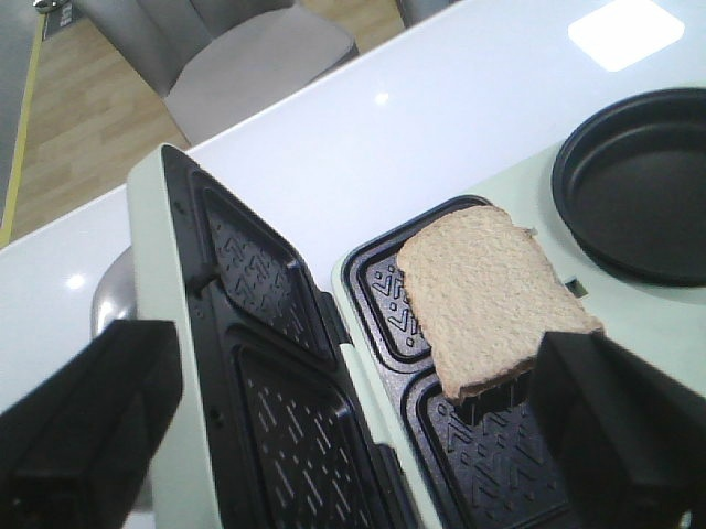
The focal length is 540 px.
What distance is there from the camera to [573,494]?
0.086 metres

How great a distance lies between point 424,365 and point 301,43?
112.7cm

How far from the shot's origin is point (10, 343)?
0.615 meters

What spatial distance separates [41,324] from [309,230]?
0.328 m

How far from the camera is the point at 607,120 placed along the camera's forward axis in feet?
1.371

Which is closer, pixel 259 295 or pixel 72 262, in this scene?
pixel 259 295

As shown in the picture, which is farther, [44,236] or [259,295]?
[44,236]

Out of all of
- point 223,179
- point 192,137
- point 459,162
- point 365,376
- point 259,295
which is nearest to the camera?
point 259,295

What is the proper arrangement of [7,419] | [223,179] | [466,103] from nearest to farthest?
[7,419]
[466,103]
[223,179]

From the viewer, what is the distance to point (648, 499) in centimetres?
6.9

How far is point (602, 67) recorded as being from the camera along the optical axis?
0.558m

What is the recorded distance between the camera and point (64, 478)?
0.067 metres

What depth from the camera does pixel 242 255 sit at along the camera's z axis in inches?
12.42

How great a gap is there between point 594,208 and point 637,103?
92 mm

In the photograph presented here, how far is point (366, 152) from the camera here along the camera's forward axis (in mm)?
600

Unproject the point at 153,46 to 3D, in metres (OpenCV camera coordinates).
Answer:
(-0.496, -0.480, 1.352)

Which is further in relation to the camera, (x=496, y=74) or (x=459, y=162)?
(x=496, y=74)

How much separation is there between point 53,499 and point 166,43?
148.9 centimetres

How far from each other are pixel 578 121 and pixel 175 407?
0.511 meters

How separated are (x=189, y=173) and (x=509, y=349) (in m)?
0.222

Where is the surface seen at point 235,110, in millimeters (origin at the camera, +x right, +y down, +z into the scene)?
(-277, -303, 1268)

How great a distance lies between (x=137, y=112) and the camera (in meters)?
2.277

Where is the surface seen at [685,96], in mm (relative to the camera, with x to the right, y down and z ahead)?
(247, -107, 407)
